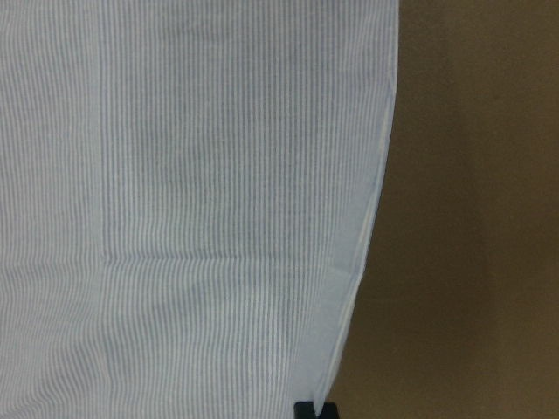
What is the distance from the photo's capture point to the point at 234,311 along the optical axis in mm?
201

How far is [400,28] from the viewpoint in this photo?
0.616ft

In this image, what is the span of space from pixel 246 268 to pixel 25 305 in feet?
0.41

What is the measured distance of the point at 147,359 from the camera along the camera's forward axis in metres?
0.20

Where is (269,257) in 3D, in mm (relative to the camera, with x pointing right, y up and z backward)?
(-5, -24, -198)

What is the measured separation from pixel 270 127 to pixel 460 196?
3.74 inches

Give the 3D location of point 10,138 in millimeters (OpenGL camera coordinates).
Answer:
(-144, 37, -214)

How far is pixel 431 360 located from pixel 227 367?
99 millimetres

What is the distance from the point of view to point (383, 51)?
187 millimetres

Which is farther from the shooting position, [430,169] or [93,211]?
[93,211]

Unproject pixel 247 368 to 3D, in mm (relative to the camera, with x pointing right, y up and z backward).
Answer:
(-16, -80, -201)

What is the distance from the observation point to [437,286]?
0.621 feet

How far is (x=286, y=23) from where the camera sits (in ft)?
0.64

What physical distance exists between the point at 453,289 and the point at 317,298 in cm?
6.4

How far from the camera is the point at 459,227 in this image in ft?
0.61

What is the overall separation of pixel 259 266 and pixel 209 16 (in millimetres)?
126

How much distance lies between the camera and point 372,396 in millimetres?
196

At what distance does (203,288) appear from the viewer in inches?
7.95

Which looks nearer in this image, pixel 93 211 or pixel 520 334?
pixel 520 334

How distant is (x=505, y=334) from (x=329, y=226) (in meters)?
0.09
